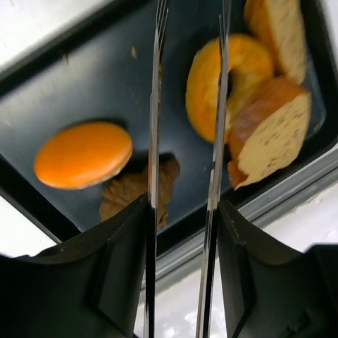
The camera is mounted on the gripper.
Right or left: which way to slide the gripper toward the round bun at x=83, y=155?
Going by the photo, left.
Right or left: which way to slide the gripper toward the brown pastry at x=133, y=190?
Going by the photo, left.
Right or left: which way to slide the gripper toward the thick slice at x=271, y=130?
Going by the photo, right.
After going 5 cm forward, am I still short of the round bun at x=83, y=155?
yes
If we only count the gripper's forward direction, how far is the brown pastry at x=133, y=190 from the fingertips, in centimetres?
Roughly 6.5 cm ahead of the tips.
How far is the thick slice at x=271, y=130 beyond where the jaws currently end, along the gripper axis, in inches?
Approximately 4.1 in.
